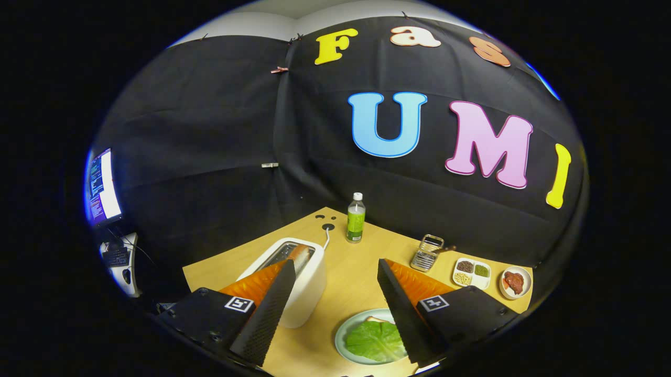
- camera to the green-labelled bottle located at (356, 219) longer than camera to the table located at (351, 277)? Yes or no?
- yes
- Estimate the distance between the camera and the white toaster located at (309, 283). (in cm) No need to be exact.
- ~27 centimeters
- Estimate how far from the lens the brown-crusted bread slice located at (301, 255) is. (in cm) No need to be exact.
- ~29 centimeters
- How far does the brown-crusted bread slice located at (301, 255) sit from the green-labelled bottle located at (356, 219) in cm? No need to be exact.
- ~30 centimeters
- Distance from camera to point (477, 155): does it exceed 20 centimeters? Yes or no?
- yes
